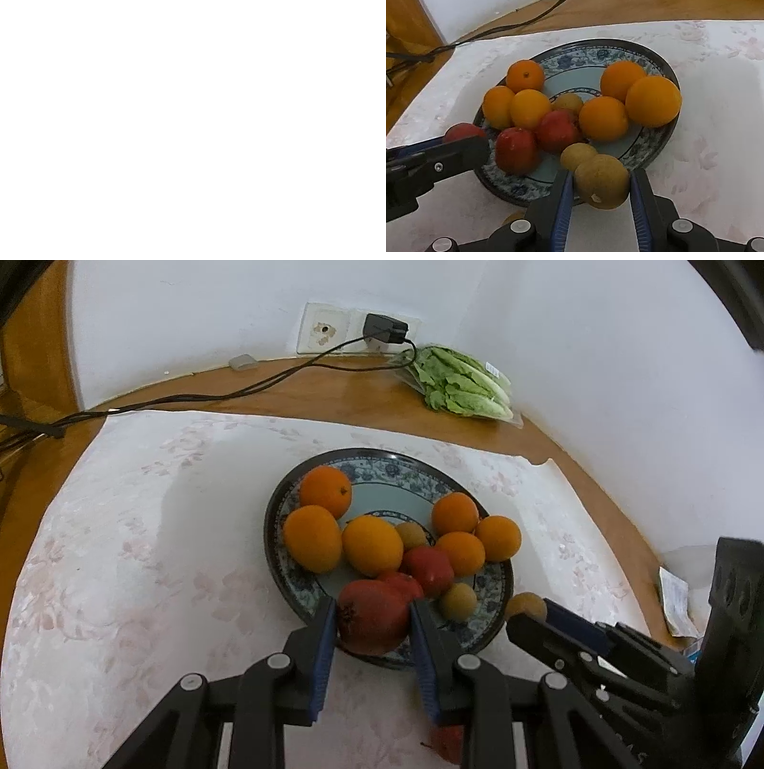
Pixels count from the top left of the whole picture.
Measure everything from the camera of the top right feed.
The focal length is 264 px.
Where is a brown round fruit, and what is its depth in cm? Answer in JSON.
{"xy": [602, 181], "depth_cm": 11.4}
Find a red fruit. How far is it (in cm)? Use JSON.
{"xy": [462, 130], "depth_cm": 15.4}
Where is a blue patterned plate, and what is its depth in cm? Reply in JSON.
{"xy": [658, 66], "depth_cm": 21.4}
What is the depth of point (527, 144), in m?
0.168
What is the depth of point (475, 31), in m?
0.463
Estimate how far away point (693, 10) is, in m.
0.310
